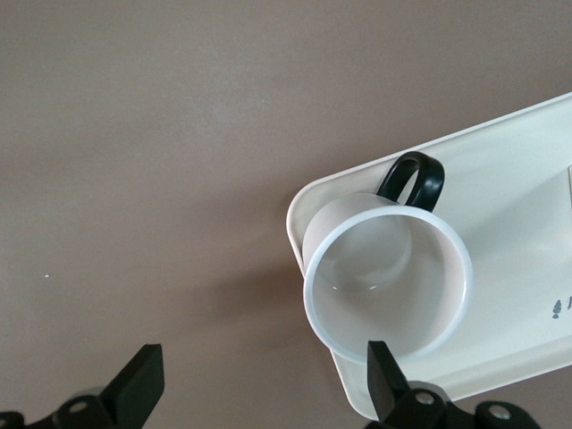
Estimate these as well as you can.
To group a napkin with the tray at x=505, y=197, which side of the photo, left or right, should it be placed on?
Right.
Which word, right or left, makes 'the cup is not to the ___ of the gripper' false from the camera's view?
Right.
